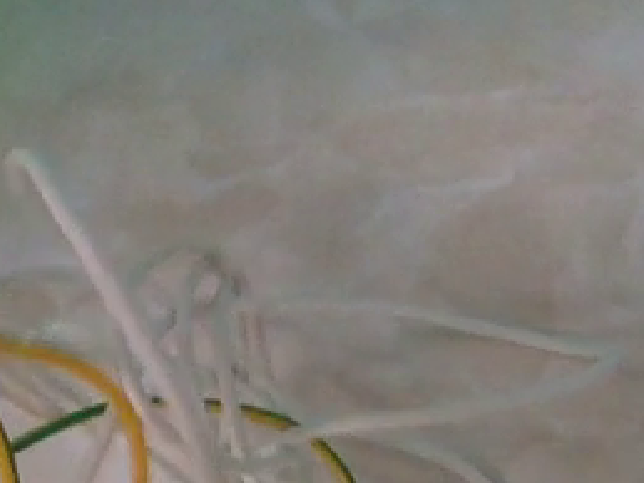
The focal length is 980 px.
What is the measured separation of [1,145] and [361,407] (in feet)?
0.347

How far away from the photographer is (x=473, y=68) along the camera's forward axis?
0.142m

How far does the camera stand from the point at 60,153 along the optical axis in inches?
7.53

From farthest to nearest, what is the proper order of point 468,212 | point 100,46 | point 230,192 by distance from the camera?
point 100,46
point 230,192
point 468,212

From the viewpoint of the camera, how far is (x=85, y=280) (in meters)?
0.179

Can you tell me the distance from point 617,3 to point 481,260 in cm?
3.8

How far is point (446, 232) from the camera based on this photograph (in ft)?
0.455

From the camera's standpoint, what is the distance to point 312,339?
0.148 metres

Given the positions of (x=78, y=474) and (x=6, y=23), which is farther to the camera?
(x=6, y=23)

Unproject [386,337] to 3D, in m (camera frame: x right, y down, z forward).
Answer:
(0.009, 0.014, 0.141)

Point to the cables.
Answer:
(197, 282)

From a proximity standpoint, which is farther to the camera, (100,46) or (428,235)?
(100,46)

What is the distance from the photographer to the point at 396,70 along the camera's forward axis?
0.490ft

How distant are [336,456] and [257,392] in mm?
18

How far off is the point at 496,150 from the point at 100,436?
0.084 metres

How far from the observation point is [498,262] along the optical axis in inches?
5.25

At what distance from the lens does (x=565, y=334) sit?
126 millimetres

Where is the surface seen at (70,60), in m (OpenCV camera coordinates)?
(-0.050, -0.036, 0.195)
